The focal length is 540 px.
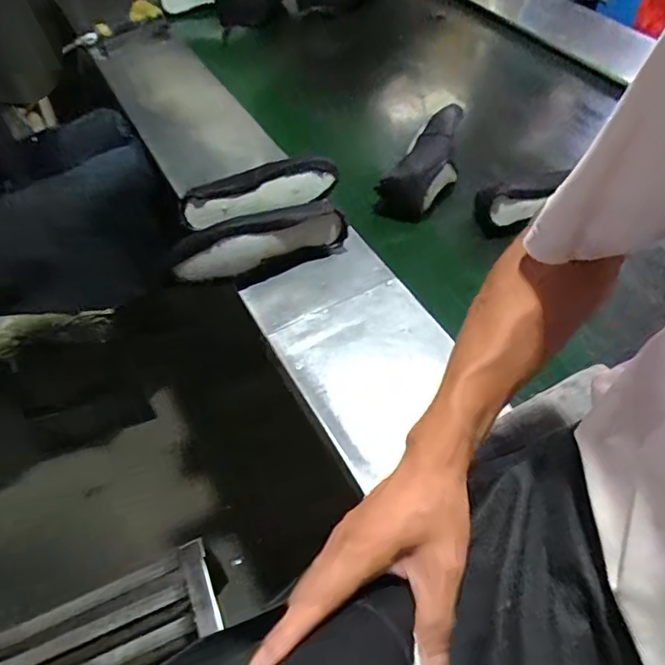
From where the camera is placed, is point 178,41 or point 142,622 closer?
point 142,622

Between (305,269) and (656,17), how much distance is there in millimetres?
2244

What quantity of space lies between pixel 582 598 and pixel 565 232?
26.6 cm

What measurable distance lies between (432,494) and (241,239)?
0.523m

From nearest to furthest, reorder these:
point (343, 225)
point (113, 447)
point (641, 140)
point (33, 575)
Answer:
point (641, 140), point (343, 225), point (33, 575), point (113, 447)

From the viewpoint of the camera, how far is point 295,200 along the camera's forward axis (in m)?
0.906

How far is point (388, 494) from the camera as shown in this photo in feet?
1.199

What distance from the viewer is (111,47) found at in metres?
1.256

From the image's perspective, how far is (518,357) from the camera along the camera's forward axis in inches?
15.73

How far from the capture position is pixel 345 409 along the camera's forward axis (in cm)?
69.7

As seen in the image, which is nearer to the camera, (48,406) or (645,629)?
(645,629)

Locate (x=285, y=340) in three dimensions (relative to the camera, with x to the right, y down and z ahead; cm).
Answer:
(-6.6, 1.1, 76.2)

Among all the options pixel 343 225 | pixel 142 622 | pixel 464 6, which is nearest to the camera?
pixel 343 225

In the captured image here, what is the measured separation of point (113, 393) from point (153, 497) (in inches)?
11.19

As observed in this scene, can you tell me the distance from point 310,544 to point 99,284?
77.9 cm

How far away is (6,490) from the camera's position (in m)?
1.290

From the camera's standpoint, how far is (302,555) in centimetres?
129.1

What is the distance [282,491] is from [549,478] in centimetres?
101.3

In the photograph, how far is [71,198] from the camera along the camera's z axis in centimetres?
98.9

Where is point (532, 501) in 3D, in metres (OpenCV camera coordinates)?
(0.162, 0.137, 0.436)

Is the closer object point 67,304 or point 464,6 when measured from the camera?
point 67,304

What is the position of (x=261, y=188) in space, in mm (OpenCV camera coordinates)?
(-114, -232, 867)

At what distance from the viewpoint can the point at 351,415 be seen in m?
0.692
